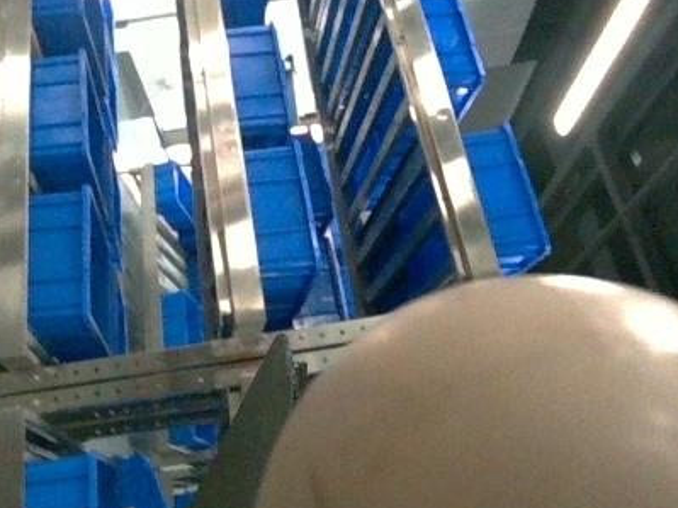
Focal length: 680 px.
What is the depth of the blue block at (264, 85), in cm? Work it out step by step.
Real size ≈ 14.8 cm
Edge pixels: (236, 90), (289, 82)
Size in the image = √((289 − 236)² + (90 − 82)²) = 54 px
Distance from the camera = focal length × real size / size in the image = 680 × 14.8 / 54 = 186.4 cm
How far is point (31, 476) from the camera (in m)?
1.481
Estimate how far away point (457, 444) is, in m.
0.075
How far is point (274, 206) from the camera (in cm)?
170.6
